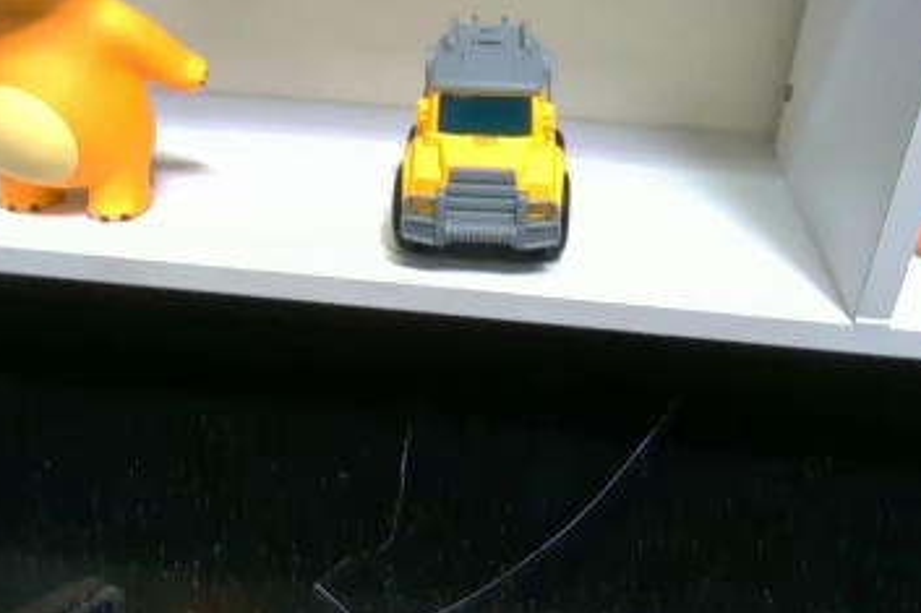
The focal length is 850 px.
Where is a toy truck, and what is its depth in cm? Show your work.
Location: (481, 176)
Edges: (411, 132), (562, 142)
Size in pixels = sqrt((562 - 411)^2 + (142 - 132)^2) = 151 px
Actual size ≈ 5.3 cm
Distance from the camera = focal length * actual size / size in pixels = 850 * 5.3 / 151 = 29.8 cm
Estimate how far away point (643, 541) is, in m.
0.329
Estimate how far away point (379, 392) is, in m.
0.405
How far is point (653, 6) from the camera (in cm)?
41.6
